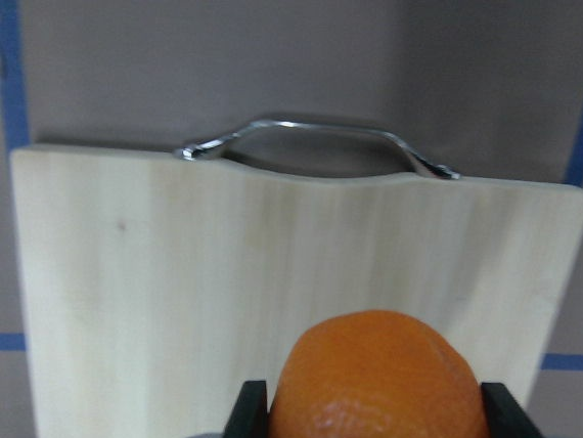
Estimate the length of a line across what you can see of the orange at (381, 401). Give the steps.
Actual size ≈ 6.3 cm
Endpoints: (274, 401), (481, 401)
Size in the image = 481 − 274 = 207 px
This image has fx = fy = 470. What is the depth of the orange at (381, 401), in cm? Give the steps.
Distance from the camera = focal length × actual size ÷ size in the image = 470 × 6.3 ÷ 207 = 14.3 cm
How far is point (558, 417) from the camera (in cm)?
26.3
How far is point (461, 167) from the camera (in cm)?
21.1
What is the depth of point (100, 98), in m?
0.20
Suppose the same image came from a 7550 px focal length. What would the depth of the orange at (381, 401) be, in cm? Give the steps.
Distance from the camera = focal length × actual size ÷ size in the image = 7550 × 6.3 ÷ 207 = 229.8 cm
